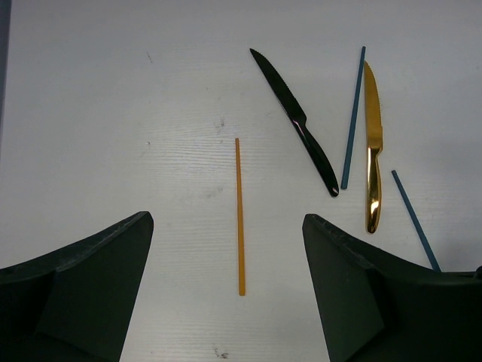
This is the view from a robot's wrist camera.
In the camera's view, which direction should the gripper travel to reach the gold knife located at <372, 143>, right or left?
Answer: right
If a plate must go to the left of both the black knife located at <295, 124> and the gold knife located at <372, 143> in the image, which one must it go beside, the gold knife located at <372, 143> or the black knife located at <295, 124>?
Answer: the black knife
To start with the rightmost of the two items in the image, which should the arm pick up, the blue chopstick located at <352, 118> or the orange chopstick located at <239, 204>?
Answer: the blue chopstick
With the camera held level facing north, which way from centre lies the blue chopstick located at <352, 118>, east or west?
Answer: east
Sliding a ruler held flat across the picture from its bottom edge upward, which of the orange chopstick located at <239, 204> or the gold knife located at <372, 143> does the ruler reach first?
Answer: the orange chopstick
